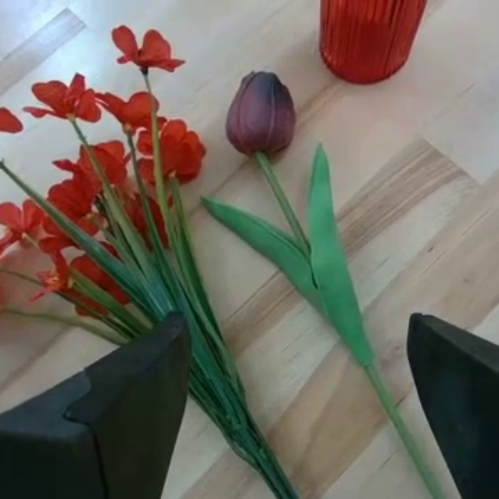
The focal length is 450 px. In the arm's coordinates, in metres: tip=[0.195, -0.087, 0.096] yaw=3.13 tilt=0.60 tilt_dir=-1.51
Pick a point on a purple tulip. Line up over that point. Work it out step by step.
Purple tulip: at (262, 114)
Spot straight below the gripper: (293, 351)
Gap right in the picture ≈ -0.013 m
Gap up in the picture ≈ 0.113 m
Picture right, in the arm's axes = (cos(yaw), sin(yaw)) = (cos(3.13), sin(3.13)) = (-1.000, 0.012)
Picture up, in the arm's axes = (-sin(yaw), cos(yaw)) = (-0.012, -1.000)
Move = gap right × picture right + gap up × picture up = -0.013 × (-1.000, 0.012) + 0.113 × (-0.012, -1.000) = (0.012, -0.113) m
New position = tip + move = (0.195, -0.087) + (0.012, -0.113) = (0.207, -0.200) m
Length of the move = √(0.012² + (-0.113)²) = 0.114 m
Lined up before the move (within 0.02 m)? 0.114 ≥ 0.02, so no
